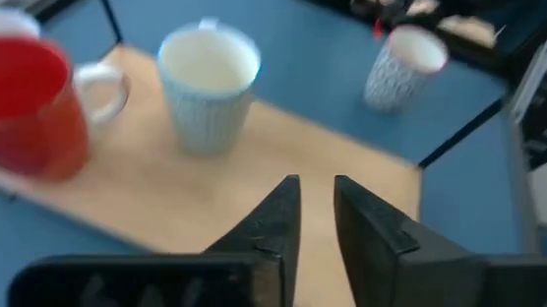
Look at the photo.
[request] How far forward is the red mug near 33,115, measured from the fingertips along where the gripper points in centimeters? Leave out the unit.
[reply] 9.8
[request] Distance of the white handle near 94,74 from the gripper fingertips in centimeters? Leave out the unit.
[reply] 22.2
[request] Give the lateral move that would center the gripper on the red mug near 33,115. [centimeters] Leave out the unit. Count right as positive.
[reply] -17.5
